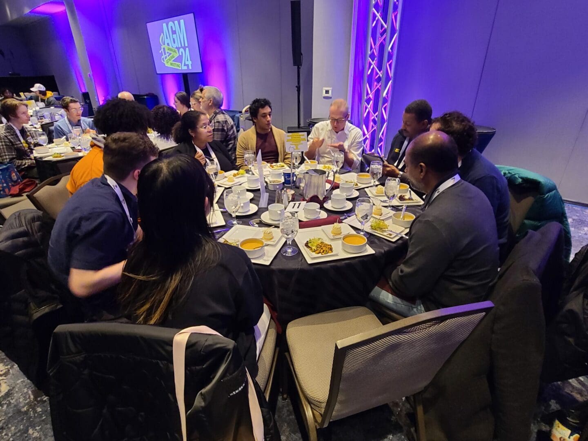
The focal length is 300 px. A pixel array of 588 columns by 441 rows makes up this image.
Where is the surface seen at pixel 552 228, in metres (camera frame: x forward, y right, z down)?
(1.46, 1.27, 0.04)

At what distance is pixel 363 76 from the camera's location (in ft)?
16.0

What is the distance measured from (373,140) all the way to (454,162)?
402 centimetres

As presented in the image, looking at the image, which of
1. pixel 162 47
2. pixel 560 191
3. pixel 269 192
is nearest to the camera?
pixel 269 192

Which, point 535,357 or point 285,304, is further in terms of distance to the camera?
point 285,304

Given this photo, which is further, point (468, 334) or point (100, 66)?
point (100, 66)

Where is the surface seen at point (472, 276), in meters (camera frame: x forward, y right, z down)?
(1.42, 0.86, 0.27)

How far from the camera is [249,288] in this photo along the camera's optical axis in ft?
3.67

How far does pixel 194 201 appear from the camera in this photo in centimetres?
100

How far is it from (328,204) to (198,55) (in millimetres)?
6496

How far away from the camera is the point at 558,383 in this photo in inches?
70.4

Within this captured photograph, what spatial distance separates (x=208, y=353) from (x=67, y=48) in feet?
51.1

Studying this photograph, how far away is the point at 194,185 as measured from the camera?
38.6 inches

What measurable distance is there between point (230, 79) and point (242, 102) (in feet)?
1.85

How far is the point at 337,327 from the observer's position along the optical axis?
5.05 feet

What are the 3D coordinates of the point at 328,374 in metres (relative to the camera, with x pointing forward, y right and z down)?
(1.30, 0.15, 0.68)

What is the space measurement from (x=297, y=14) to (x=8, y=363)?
17.7 feet

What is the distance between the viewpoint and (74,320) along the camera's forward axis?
5.39 ft

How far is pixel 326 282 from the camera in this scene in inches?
60.0

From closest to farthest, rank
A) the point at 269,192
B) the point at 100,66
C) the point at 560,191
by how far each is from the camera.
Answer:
the point at 269,192 < the point at 560,191 < the point at 100,66

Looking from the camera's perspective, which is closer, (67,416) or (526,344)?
(67,416)

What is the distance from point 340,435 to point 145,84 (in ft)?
33.8

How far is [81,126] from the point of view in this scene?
5.37 metres
